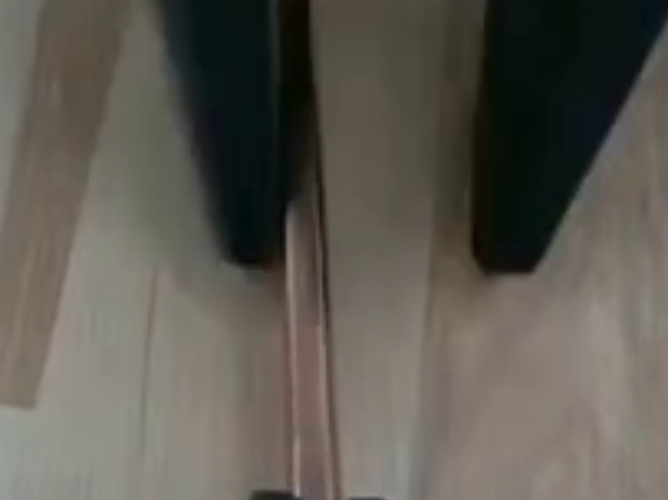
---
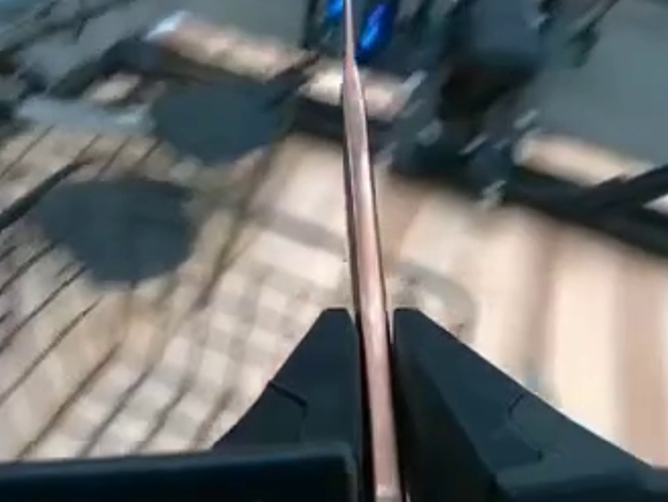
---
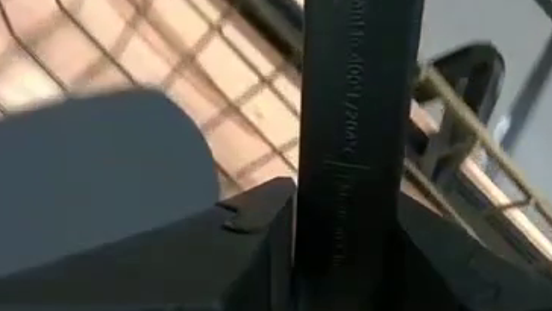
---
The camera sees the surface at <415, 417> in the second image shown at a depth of 8.5 centimetres.
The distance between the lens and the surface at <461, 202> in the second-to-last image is 62.8 centimetres.
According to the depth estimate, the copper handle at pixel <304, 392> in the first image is 11.0 centimetres from the camera.
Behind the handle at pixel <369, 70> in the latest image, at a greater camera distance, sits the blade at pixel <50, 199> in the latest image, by 14.2 centimetres.
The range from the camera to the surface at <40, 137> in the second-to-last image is 57.6 centimetres.
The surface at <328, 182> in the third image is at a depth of 8.5 centimetres.
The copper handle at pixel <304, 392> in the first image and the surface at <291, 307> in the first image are 1.0 centimetres apart.
